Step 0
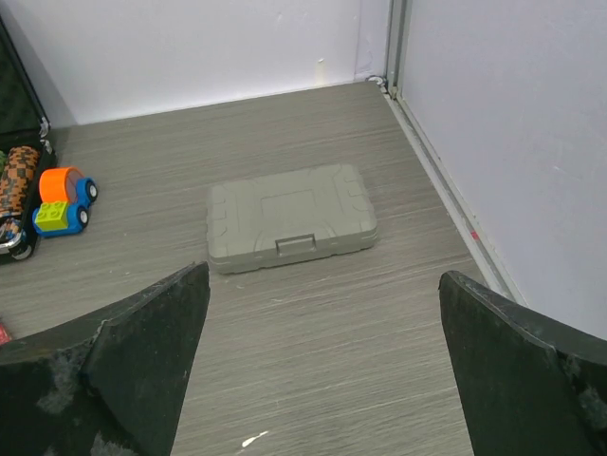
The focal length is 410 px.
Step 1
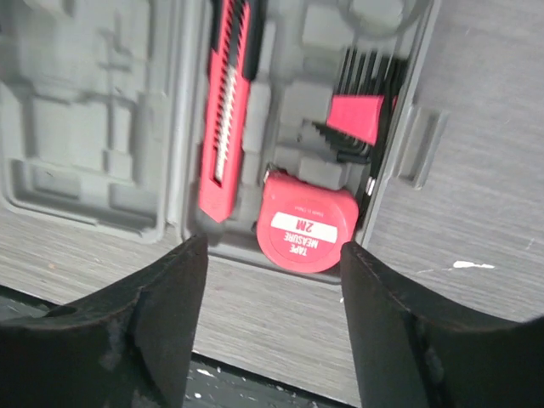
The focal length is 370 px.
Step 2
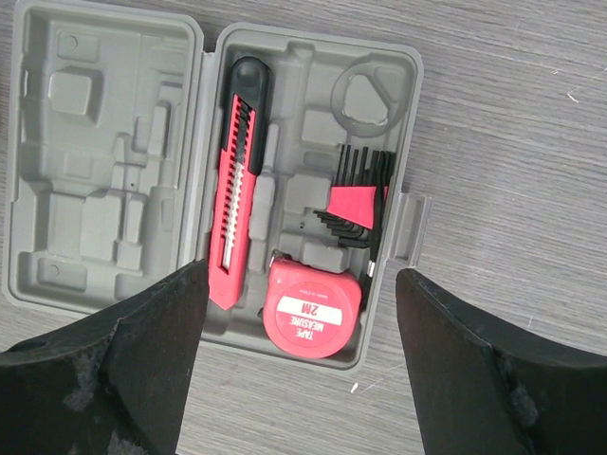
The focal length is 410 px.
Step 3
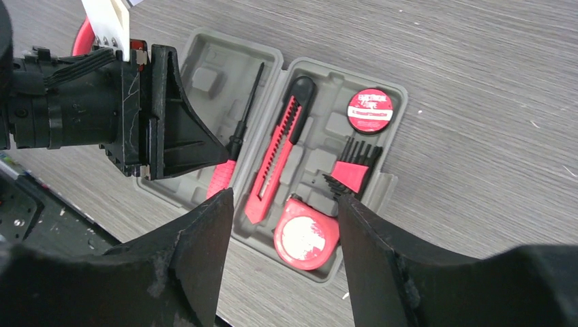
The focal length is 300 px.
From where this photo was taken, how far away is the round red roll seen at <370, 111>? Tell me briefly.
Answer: Roughly 11.0 inches from the viewpoint.
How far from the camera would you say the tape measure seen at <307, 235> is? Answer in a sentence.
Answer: The camera is 10.9 inches from the tape measure seen at <307, 235>.
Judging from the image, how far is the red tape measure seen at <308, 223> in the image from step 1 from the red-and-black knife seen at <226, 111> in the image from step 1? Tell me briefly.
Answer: Around 3.2 inches.
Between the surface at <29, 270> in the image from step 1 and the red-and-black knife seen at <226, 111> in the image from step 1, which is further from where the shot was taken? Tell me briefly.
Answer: Probably the surface at <29, 270> in the image from step 1.
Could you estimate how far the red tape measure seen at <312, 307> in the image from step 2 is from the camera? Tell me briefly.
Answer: 10.0 inches from the camera.
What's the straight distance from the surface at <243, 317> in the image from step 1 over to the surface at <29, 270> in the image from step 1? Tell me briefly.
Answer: 7.3 inches or so.
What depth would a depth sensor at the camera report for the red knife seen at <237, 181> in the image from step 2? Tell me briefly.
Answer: Somewhere near 10.2 inches.
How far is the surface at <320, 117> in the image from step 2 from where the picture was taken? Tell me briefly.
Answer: Estimated at 9.8 inches.
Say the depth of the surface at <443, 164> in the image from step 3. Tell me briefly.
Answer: 10.9 inches from the camera.
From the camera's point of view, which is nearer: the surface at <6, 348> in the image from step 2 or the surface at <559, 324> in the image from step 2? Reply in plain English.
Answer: Looks like the surface at <559, 324> in the image from step 2.
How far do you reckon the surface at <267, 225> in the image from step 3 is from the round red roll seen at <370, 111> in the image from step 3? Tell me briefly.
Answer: 6.1 inches or so.
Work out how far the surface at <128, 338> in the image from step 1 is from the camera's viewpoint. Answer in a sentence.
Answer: I'd say 2.9 inches.
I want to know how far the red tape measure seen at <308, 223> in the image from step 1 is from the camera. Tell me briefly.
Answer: Approximately 8.7 inches.
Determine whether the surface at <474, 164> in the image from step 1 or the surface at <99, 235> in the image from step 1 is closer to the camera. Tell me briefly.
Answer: Closer: the surface at <474, 164> in the image from step 1
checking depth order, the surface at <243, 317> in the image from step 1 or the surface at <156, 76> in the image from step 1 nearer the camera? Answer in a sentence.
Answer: The surface at <156, 76> in the image from step 1 is nearer the lens.
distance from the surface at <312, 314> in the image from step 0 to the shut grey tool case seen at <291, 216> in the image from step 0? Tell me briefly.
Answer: About 4.6 inches, straight-line.
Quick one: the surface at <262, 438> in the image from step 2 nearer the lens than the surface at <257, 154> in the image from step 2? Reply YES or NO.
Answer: NO
